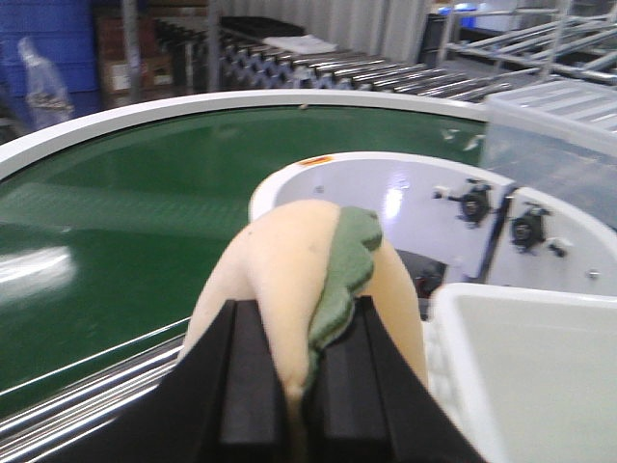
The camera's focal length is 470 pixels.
quick q: the spot at pixel (248, 406) farther from cam than the pale yellow-beige toy at (281, 271)?

No

Is it the spot at pixel (336, 87) or the spot at pixel (546, 100) that's farther from the camera?

The spot at pixel (336, 87)

